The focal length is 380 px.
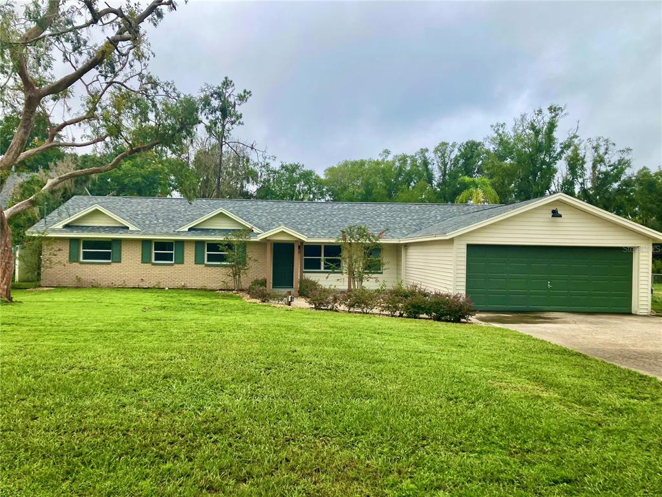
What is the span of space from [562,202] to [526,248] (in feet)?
6.30

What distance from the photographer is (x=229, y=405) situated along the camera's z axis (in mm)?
4141

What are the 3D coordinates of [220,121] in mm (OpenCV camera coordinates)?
(-5915, -6783, 20297)

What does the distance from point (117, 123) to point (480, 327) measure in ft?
48.4

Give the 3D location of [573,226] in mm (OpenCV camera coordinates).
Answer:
(8302, -743, 12969)

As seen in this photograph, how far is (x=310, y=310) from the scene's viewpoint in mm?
11852

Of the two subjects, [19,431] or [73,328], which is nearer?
[19,431]

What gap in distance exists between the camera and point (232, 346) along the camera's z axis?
6.48m

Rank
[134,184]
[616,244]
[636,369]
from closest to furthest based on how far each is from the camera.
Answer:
1. [636,369]
2. [616,244]
3. [134,184]

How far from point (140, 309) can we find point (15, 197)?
12573 millimetres

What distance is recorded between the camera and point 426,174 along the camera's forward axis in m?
46.8

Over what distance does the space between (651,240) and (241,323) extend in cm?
1386

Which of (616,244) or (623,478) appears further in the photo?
(616,244)

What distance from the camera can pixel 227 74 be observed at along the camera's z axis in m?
30.9

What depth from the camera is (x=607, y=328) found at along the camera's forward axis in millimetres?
10195

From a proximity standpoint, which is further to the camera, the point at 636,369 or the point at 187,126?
the point at 187,126

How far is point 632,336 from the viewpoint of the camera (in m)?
9.16

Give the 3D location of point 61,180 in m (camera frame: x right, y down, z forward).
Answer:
(-10.34, -2.62, 14.52)

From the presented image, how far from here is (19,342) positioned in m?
6.39

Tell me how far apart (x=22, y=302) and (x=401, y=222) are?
53.3 ft

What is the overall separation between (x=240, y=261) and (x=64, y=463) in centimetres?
1351

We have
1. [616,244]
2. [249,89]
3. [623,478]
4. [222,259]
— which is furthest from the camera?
[249,89]

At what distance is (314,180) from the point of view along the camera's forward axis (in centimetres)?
4784
